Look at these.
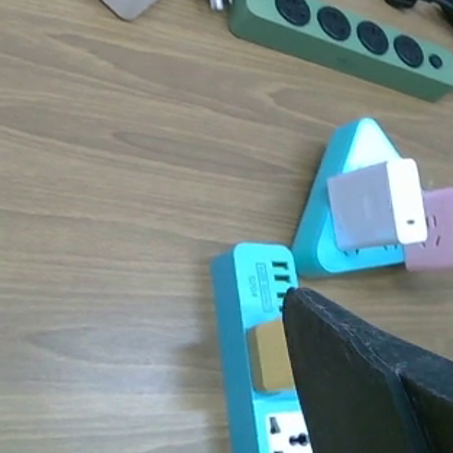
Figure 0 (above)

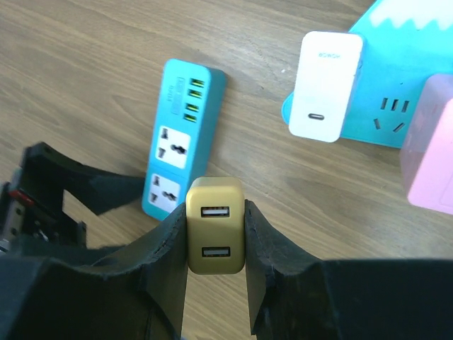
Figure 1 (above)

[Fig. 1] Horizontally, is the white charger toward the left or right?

right

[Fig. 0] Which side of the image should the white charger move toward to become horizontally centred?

left

